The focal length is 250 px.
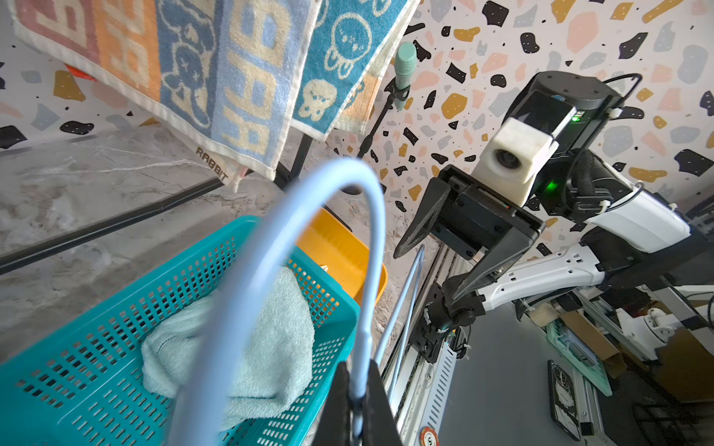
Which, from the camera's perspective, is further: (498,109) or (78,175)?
(498,109)

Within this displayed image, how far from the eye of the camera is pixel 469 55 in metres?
0.605

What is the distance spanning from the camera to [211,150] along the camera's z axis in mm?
268

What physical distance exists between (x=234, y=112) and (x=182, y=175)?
38.3 cm

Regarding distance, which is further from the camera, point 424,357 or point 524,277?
point 424,357

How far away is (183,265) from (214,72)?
9.30 inches

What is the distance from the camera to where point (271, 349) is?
317 mm

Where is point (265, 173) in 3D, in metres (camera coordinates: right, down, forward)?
(-0.096, -0.060, 0.273)

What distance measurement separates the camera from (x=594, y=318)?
0.752m

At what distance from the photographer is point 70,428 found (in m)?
0.278

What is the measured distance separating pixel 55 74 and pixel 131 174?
16.6cm

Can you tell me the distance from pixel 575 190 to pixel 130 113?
31.05 inches

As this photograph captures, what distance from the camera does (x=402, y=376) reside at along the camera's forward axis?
490 millimetres

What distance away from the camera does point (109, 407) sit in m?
0.301

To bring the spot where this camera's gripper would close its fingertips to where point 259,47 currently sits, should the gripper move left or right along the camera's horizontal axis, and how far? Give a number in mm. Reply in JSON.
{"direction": "left", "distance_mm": 72}

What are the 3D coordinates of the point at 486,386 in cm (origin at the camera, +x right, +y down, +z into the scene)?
(30.5, 32.9, 56.9)

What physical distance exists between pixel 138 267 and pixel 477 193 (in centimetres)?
49.7

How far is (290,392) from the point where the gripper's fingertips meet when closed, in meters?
0.267

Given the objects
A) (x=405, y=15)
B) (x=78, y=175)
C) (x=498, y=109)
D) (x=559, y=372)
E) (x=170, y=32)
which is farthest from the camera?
(x=559, y=372)

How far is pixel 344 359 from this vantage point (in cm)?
36.2

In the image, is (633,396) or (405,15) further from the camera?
(633,396)

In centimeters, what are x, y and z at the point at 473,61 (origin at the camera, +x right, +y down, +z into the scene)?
(29.3, -38.8, 60.8)

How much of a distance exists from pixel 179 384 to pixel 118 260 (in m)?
0.216

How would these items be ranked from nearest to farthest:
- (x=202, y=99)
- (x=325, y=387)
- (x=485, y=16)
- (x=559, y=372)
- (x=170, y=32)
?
(x=170, y=32) < (x=202, y=99) < (x=325, y=387) < (x=485, y=16) < (x=559, y=372)

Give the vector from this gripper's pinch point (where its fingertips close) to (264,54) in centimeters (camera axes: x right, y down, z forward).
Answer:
(-7.0, -18.1, 10.1)

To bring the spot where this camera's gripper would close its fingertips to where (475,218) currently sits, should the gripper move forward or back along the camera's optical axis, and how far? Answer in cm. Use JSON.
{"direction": "forward", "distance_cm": 14.6}

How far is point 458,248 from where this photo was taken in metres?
0.277
